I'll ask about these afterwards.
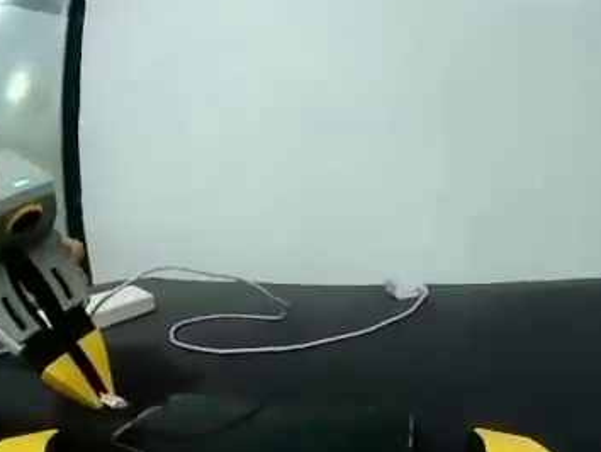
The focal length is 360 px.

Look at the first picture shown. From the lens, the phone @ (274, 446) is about 0.160 m away.
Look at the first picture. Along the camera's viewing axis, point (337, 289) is 0.578 m out.
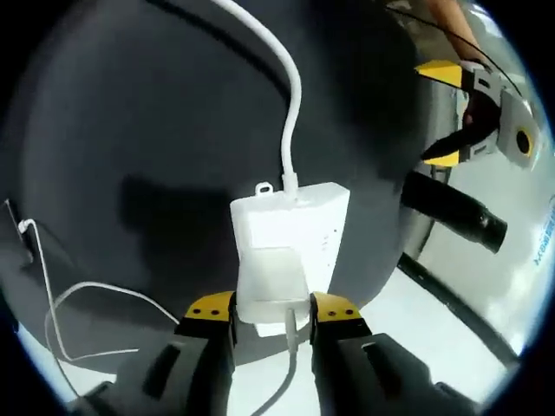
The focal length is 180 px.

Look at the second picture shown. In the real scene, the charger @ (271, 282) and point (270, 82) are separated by 0.137 m, point to point.
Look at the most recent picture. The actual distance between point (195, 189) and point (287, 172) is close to 0.071 m.
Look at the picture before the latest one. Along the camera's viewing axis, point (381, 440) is 0.155 m out.
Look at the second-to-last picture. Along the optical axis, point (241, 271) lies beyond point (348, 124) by 0.129 m.
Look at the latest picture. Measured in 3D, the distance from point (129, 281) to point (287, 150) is 0.188 m.
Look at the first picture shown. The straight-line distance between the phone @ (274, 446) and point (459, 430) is 0.101 m.
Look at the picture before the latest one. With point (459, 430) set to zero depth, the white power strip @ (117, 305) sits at 0.294 m.
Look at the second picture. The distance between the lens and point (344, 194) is 0.152 m.
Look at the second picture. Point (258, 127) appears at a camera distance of 0.124 m.
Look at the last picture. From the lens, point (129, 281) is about 0.123 m away.
